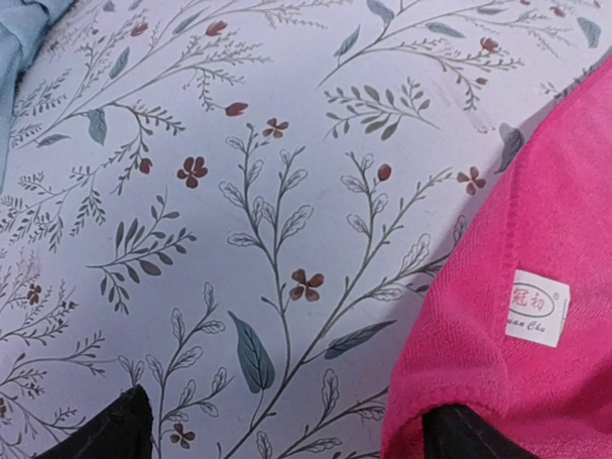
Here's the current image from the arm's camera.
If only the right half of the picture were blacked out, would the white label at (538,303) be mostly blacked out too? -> yes
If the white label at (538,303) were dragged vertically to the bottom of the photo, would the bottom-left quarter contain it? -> no
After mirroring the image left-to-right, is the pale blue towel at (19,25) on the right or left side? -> right
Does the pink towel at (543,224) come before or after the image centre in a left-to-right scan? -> after
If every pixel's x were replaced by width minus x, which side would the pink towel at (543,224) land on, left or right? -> left
